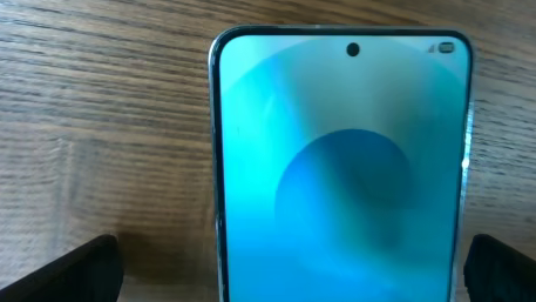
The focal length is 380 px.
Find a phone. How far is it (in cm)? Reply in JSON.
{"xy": [341, 107], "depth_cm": 9.2}
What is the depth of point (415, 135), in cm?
9.7
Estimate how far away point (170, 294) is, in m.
0.106
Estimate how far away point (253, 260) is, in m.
0.097
